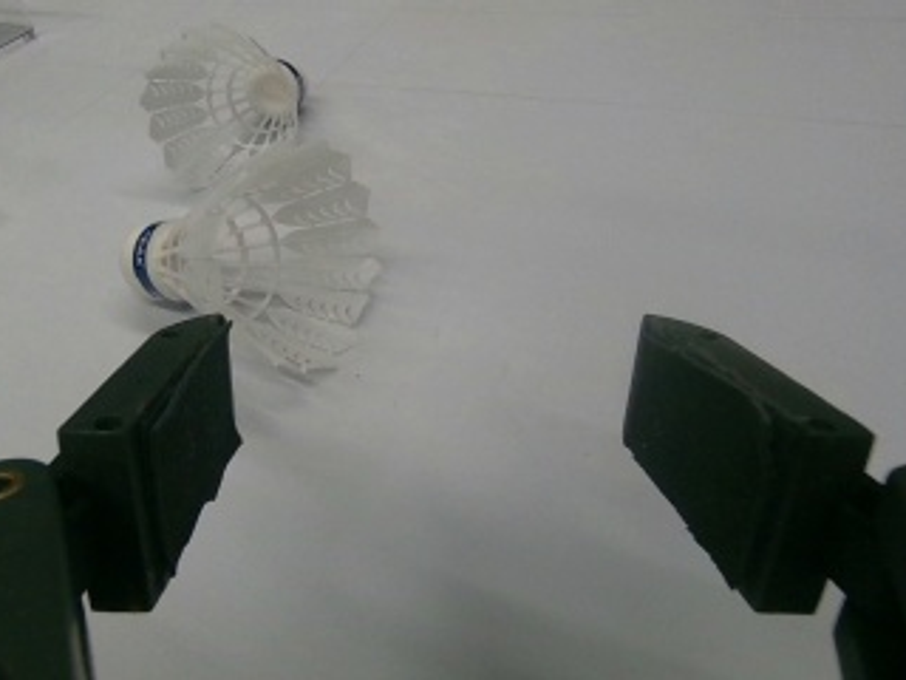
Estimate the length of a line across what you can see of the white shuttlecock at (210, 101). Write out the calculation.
Actual size ≈ 6.6 cm
Edges: (150, 136), (281, 61)
Size in pixels = √((281 - 150)² + (136 - 61)²) = 151 px
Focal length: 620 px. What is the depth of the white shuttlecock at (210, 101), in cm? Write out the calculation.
Distance from the camera = focal length · actual size / size in pixels = 620 · 6.6 / 151 = 27.1 cm
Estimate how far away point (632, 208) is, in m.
0.216
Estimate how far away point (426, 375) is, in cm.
17.2
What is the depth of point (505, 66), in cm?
30.5
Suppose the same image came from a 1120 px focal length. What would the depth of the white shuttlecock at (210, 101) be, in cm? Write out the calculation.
Distance from the camera = focal length · actual size / size in pixels = 1120 · 6.6 / 151 = 49.0 cm
